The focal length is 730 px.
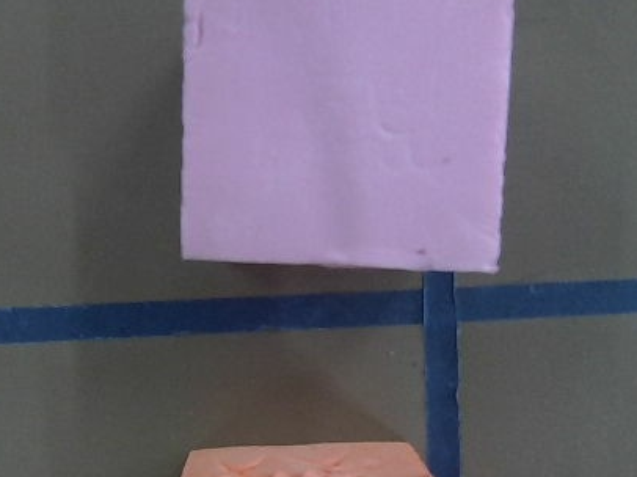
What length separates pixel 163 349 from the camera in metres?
0.197

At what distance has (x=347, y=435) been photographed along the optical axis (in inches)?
7.97

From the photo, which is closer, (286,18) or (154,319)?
(286,18)

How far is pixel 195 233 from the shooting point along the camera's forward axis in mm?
138

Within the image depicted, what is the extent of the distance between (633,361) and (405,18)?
12.5 centimetres

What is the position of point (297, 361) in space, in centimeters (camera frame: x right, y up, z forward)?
(-0.6, -3.4, 20.0)

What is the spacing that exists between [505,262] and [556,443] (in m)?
0.054

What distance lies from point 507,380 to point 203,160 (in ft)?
0.378

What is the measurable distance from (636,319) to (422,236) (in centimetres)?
9.9

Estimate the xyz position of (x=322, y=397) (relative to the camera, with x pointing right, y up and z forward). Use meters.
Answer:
(0.001, -0.044, 0.201)

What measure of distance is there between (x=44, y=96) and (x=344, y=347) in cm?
10.5

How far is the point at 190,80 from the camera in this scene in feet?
0.450

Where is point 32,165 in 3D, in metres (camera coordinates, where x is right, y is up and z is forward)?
(-0.076, 0.020, 0.192)

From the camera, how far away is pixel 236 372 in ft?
0.653

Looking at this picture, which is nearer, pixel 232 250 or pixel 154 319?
pixel 232 250

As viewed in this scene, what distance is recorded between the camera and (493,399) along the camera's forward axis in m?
0.206

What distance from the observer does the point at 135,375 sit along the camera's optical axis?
0.197 m

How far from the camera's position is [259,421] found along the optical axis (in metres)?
0.200

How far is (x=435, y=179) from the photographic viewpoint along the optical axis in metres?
0.142

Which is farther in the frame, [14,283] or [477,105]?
[14,283]

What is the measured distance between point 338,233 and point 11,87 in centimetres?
10.6
